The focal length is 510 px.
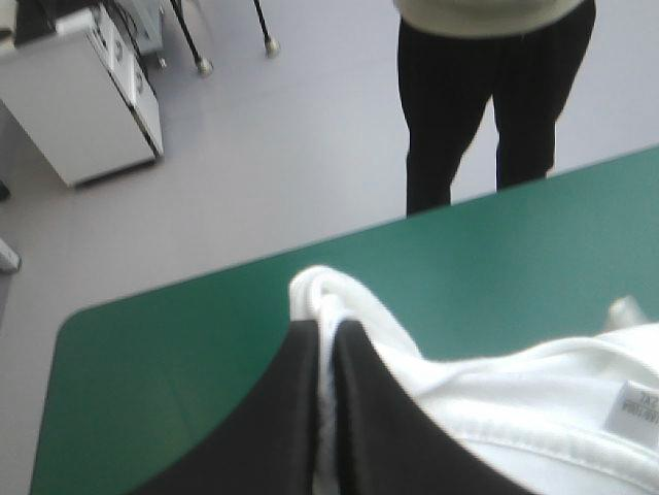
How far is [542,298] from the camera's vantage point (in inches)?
22.79

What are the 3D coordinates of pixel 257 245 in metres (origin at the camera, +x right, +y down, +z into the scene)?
(-0.253, 0.090, 1.912)

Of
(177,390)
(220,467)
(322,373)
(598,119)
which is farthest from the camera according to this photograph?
(598,119)

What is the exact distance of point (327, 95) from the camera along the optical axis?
7.955 feet

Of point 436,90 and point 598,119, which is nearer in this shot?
point 436,90

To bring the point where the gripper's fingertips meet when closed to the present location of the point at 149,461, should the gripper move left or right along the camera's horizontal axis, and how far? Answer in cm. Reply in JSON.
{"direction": "left", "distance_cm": 18.9}

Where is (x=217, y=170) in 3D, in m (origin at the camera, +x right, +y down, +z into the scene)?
(-0.474, -0.227, 2.244)

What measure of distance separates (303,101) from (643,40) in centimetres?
146.3

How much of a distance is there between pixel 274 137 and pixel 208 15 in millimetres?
1282

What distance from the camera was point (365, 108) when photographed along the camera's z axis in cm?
230.0

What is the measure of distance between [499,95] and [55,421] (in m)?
0.854

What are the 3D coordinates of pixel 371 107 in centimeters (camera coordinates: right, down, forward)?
(20.7, -51.6, 229.7)

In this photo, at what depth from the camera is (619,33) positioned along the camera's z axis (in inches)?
86.17

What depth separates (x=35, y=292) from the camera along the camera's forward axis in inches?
79.75

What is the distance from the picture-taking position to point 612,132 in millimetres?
1837

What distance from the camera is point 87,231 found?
2188 millimetres

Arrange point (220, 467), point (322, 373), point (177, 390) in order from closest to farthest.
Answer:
point (220, 467) < point (322, 373) < point (177, 390)

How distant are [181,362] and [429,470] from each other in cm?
60.8

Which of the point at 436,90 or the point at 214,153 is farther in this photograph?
the point at 214,153

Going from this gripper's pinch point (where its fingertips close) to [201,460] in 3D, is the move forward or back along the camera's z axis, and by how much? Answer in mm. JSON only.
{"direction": "back", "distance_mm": 55}

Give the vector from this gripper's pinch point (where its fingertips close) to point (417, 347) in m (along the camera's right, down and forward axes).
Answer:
(0.102, 0.108, 0.451)

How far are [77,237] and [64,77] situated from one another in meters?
0.654

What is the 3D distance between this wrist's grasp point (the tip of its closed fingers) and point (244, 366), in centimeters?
51.0

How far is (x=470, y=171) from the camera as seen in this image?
179.4 centimetres

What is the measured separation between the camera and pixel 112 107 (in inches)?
82.51

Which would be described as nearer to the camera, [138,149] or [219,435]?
[219,435]

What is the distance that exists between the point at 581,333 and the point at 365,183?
147.9 cm
